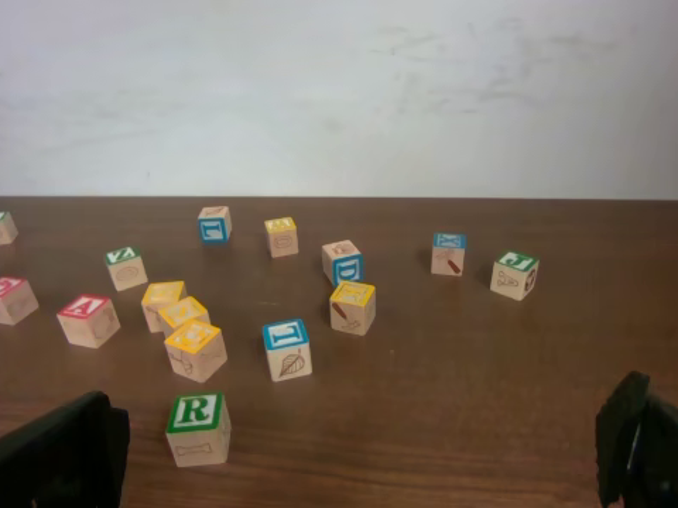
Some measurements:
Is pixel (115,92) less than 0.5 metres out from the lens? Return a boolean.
false
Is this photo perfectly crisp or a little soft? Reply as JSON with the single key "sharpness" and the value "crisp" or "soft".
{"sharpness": "soft"}
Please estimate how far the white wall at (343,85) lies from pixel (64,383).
0.439 metres
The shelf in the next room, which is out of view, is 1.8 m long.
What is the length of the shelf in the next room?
1.8 m
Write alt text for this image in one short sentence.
Wooden alphabet blocks lie scattered on a dark brown surface in front of a pale wall.
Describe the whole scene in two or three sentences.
Many wooden letter blocks with red, green, blue and yellow faces are spread over a dark brown surface, mostly towards the left and middle. A plain pale wall stands behind them. Black gripper fingers show at the lower left and lower right edges.
